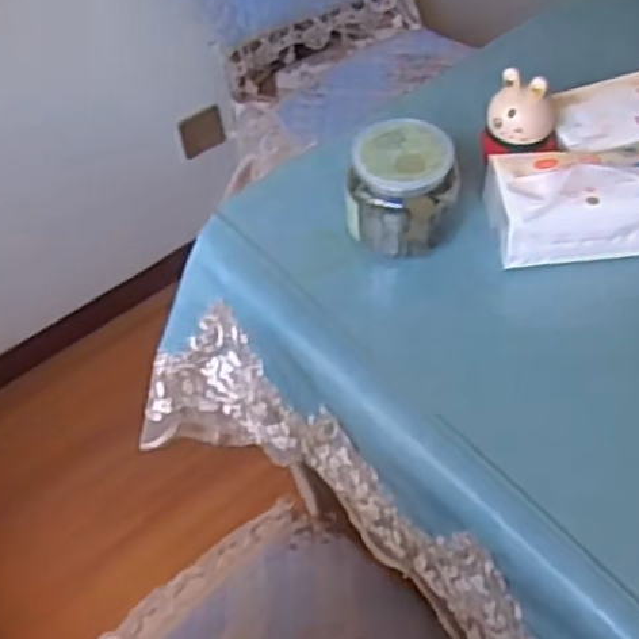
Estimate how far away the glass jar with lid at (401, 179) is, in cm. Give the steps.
Edges: (401, 118), (401, 257)
True size ≈ 13.0 cm
Apparent size = 257 - 118 = 139 px
Focal length ≈ 880 px
Depth = focal length × true size / apparent size = 880 × 13.0 / 139 = 82.3 cm
